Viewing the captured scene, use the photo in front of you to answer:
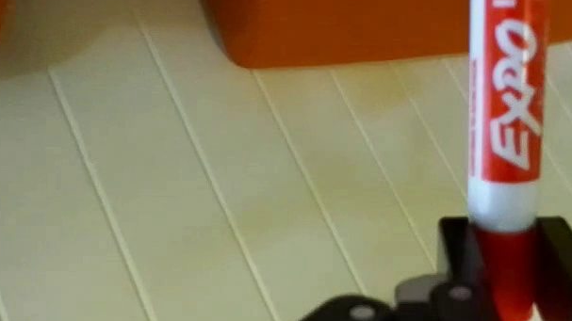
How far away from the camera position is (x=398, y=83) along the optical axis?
68.6 centimetres

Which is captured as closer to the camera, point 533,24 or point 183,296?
point 533,24

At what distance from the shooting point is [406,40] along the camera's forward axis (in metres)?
0.670

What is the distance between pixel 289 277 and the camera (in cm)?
52.2

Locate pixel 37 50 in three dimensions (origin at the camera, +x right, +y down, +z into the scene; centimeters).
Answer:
(-17.8, -8.0, 53.6)

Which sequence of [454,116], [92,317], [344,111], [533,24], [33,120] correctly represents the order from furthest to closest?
1. [454,116]
2. [344,111]
3. [33,120]
4. [92,317]
5. [533,24]

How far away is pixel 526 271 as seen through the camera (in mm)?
156

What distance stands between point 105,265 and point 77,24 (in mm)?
199

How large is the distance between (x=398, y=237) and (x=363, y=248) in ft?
0.127

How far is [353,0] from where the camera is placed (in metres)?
0.605

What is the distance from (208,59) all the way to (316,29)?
0.094 meters

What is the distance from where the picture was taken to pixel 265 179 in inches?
22.01

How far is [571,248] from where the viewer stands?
14.1cm

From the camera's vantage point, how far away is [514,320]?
155 millimetres

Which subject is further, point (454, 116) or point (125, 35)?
point (454, 116)

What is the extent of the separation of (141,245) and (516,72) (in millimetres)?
385

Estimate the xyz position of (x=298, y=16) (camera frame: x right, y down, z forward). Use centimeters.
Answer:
(1.1, -11.9, 57.6)

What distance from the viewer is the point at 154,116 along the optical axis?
1.796 ft

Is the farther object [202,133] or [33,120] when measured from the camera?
[202,133]

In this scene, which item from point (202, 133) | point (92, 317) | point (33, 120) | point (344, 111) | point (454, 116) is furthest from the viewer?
point (454, 116)

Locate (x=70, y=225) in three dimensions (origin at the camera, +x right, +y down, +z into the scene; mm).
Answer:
(-140, 43, 478)

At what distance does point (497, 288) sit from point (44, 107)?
0.425 m

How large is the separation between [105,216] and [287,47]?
0.212m
